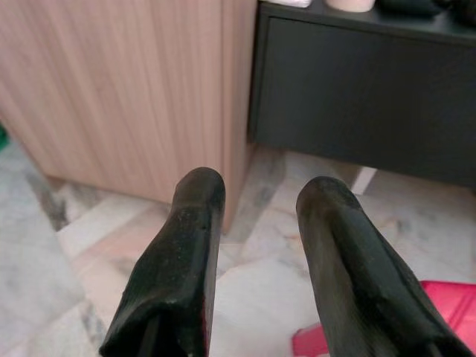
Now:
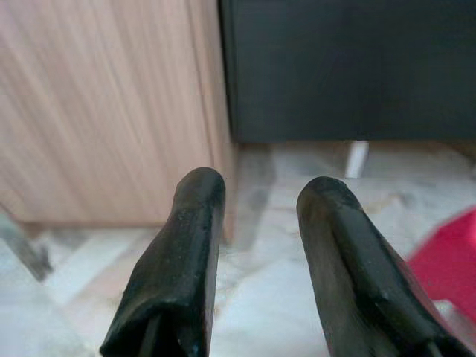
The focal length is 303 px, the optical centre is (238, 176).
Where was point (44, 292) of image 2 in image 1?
[58, 241]
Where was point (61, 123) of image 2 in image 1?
[93, 105]
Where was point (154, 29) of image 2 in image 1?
[188, 47]
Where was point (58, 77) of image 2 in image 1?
[96, 68]
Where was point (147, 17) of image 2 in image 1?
[183, 36]
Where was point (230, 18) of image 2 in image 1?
[266, 34]
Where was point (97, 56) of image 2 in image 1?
[134, 58]
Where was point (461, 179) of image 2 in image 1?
[463, 218]
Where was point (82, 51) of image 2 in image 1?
[120, 52]
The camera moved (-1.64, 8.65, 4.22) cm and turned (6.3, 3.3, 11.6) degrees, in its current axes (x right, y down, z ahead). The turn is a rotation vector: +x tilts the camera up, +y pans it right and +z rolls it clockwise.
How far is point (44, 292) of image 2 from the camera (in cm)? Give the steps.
Match in image 1: (58, 241)
Lens distortion: small
With the camera's turn undone = (58, 241) rotated by (-6.3, -3.3, -11.6) degrees = (48, 320)
Disparity in y = 320 - 292 = 28 px
Pixels from centre = 320 - 176 = 144 px
Depth = (focal length × move down - pixels from centre × move ahead) / disparity = (303 × 8.65 - 144 × 4.22) / 28 = (2620.95 - 607.68) / 28 = 2013.27 / 28 = 71.9 cm
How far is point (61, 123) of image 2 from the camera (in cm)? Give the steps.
Match in image 1: (93, 105)
Lens distortion: small
With the camera's turn undone = (93, 105) rotated by (-6.3, -3.3, -11.6) degrees = (65, 170)
Disparity in y = 170 - 123 = 47 px
Pixels from centre = 170 - 176 = -6 px
Depth = (focal length × move down - pixels from centre × move ahead) / disparity = (303 × 8.65 - (-6) × 4.22) / 47 = (2620.95 - (-25.32)) / 47 = 2646.27 / 47 = 56.3 cm
